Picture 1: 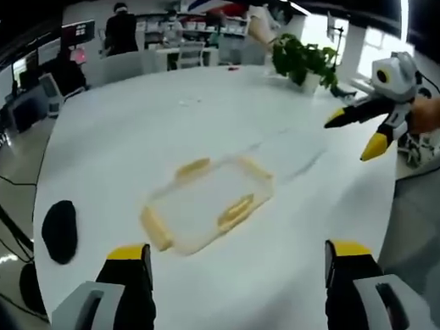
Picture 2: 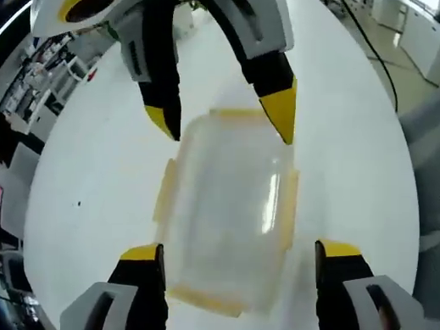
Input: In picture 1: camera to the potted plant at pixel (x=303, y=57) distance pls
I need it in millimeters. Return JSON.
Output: {"result_mm": 650}
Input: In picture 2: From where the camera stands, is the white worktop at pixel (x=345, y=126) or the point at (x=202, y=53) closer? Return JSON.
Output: {"result": "white worktop at pixel (x=345, y=126)"}
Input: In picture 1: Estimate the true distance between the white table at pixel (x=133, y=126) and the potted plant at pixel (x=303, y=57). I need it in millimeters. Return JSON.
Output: {"result_mm": 745}
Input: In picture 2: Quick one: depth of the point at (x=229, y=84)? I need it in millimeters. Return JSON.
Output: {"result_mm": 295}
